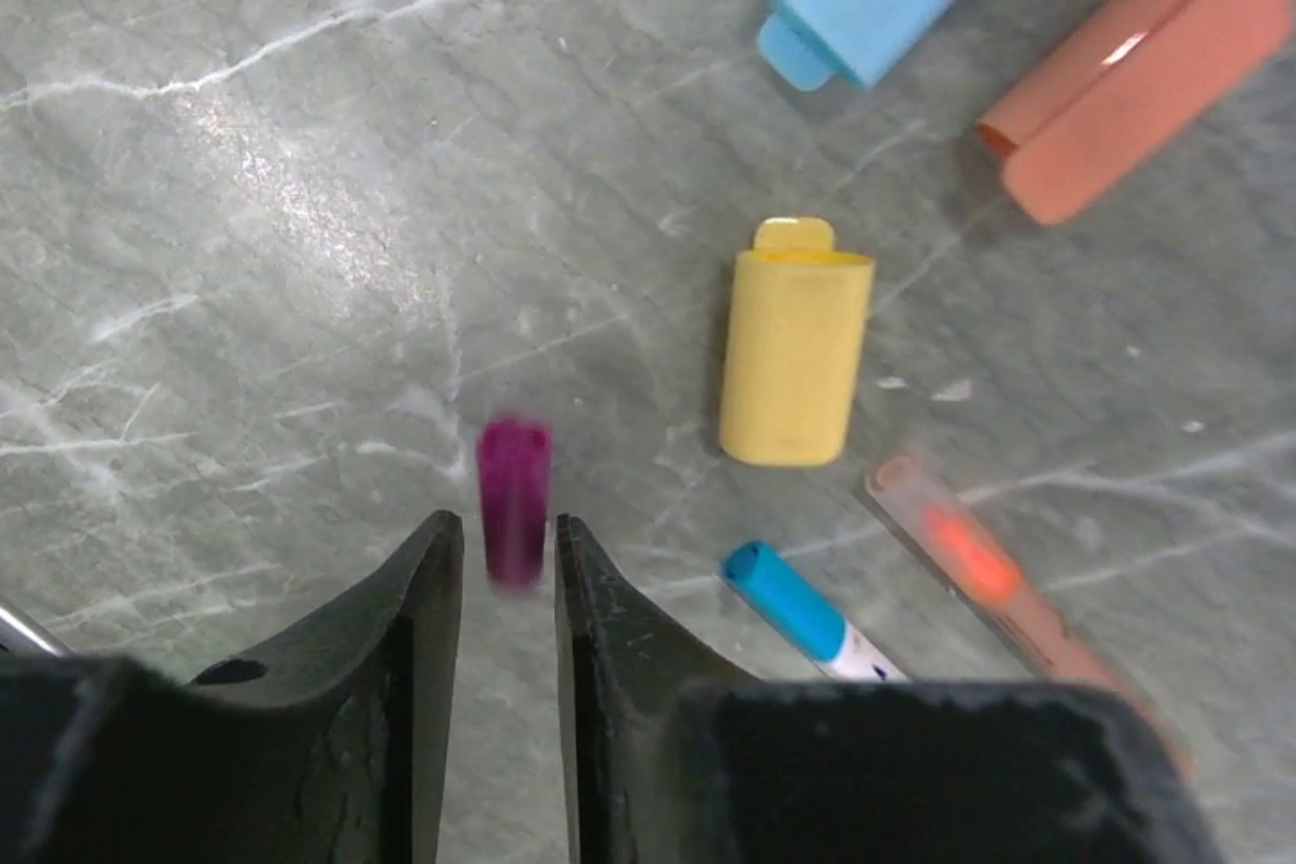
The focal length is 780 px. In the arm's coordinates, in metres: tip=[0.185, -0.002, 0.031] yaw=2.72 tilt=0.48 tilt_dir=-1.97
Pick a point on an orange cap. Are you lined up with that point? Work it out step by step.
Orange cap: pixel (1156, 54)
Where the gripper would land: (513, 499)
Error right in the image ≈ 0.097 m
Error up in the image ≈ 0.083 m
Image right, in the arm's axes = (cos(yaw), sin(yaw)) = (cos(2.72), sin(2.72)) = (-0.912, 0.409)
Image up, in the arm's axes = (-sin(yaw), cos(yaw)) = (-0.409, -0.912)
Move = error right * image right + error up * image up = 0.097 * (-0.912, 0.409) + 0.083 * (-0.409, -0.912) = (-0.122, -0.036) m
Goal = tip + move = (0.185, -0.002) + (-0.122, -0.036) = (0.063, -0.038) m
Distance to move = sqrt((-0.122)^2 + (-0.036)^2) = 0.127 m
Lined up (within 0.02 m)? 0.127 >= 0.02, so no
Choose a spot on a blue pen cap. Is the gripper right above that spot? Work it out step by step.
Blue pen cap: pixel (769, 584)
Where the gripper would land: (513, 499)
Error right in the image ≈ 0.056 m
Error up in the image ≈ -0.021 m
Image right, in the arm's axes = (cos(yaw), sin(yaw)) = (cos(2.72), sin(2.72)) = (-0.912, 0.409)
Image up, in the arm's axes = (-sin(yaw), cos(yaw)) = (-0.409, -0.912)
Move = error right * image right + error up * image up = 0.056 * (-0.912, 0.409) + (-0.021) * (-0.409, -0.912) = (-0.042, 0.042) m
Goal = tip + move = (0.185, -0.002) + (-0.042, 0.042) = (0.143, 0.040) m
Distance to move = sqrt((-0.042)^2 + 0.042^2) = 0.059 m
Lined up (within 0.02 m)? 0.059 >= 0.02, so no
